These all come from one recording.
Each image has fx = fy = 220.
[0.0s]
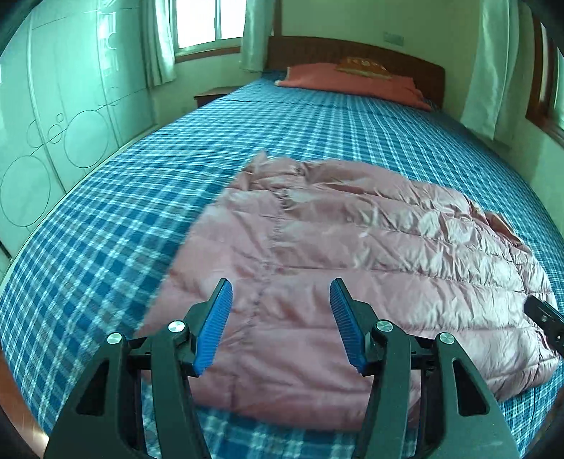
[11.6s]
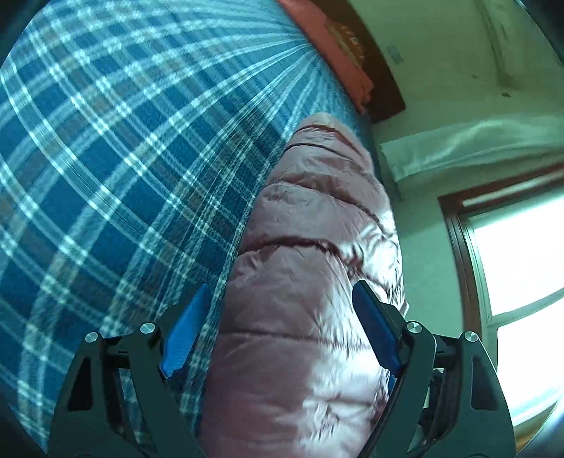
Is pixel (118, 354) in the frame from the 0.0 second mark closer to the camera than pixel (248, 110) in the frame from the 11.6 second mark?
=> Yep.
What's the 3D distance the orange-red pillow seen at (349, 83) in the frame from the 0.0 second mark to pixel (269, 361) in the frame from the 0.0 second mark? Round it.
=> 141 cm.
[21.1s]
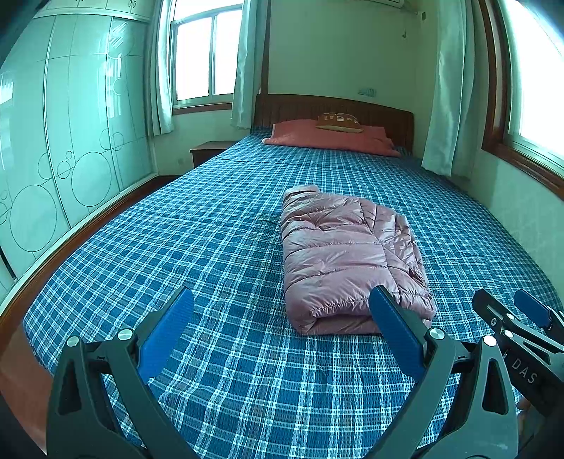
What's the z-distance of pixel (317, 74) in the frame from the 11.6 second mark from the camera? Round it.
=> 59 cm.
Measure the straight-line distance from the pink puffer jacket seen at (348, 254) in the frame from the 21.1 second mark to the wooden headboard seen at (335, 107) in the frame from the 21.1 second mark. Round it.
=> 177 cm.
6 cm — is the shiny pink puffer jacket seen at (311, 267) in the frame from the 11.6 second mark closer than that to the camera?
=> Nope.
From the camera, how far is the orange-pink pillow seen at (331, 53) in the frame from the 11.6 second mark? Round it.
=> 89 cm.
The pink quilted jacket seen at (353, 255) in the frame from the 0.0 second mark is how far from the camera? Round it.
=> 20 cm.
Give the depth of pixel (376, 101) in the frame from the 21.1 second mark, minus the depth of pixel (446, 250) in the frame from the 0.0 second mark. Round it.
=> 140 cm.
